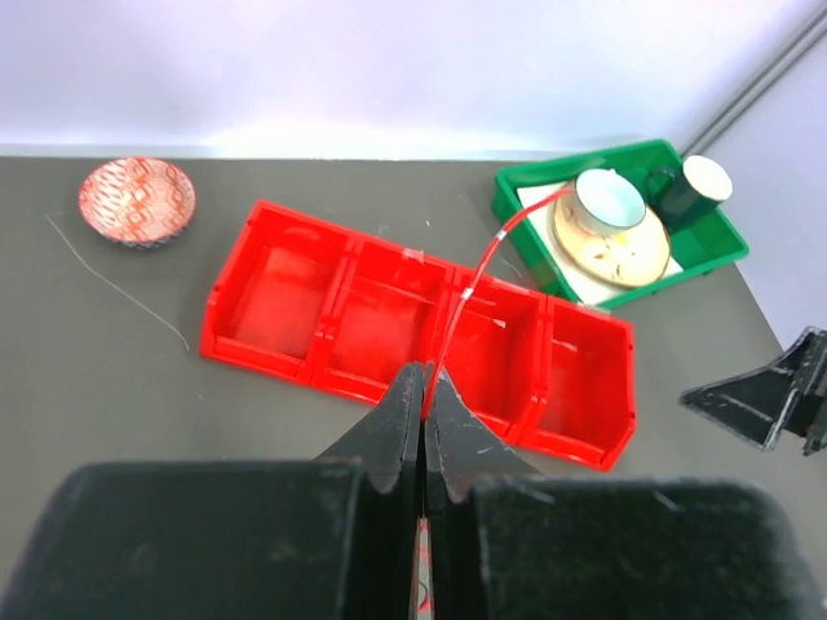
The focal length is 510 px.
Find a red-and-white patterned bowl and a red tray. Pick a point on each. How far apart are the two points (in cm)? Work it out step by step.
Red-and-white patterned bowl: at (136, 200), depth: about 59.9 cm
Red tray: at (312, 271), depth: about 63.1 cm
Difference across the image: about 22.1 cm
Depth difference = 63.1 - 59.9 = 3.2 cm
Distance = sqrt(difference across the image^2 + depth difference^2) = sqrt(22.1^2 + 3.2^2) = 22.3 cm
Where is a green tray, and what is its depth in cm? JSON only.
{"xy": [711, 244], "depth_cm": 83.9}
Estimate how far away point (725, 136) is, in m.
0.913
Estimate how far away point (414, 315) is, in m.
0.645
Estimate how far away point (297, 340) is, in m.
0.593
